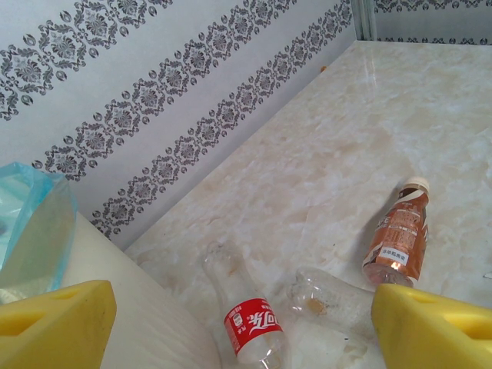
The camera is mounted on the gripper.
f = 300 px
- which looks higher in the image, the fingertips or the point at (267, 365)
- In the image, the fingertips appear higher than the point at (267, 365).
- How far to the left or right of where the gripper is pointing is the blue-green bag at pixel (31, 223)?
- It's 13 cm to the left.
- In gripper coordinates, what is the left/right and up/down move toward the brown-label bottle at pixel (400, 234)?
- The gripper should go 18 cm to the right and 13 cm down.
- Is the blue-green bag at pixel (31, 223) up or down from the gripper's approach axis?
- To aim directly at the blue-green bag at pixel (31, 223), the end effector must shift, in its own frame, down.
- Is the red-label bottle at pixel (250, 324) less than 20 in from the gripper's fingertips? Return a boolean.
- true
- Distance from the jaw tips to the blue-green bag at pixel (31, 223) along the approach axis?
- Close to 8 cm.
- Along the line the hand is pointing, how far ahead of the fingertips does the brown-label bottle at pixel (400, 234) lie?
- Approximately 21 cm.
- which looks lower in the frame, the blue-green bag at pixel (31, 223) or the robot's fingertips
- In the frame, the robot's fingertips appear lower than the blue-green bag at pixel (31, 223).
